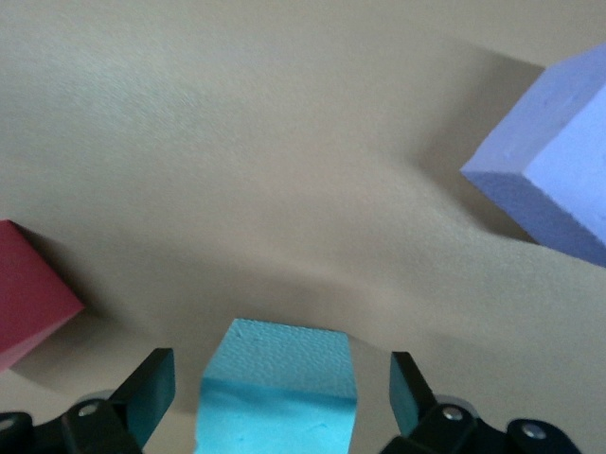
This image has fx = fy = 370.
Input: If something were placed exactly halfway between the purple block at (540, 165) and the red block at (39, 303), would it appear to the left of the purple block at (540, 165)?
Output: Yes
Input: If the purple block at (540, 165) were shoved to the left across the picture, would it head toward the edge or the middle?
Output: The middle
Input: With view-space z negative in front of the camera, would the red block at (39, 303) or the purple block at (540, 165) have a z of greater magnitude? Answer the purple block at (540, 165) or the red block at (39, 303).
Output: The red block
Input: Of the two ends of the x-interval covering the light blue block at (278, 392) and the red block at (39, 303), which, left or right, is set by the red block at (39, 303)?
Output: Left
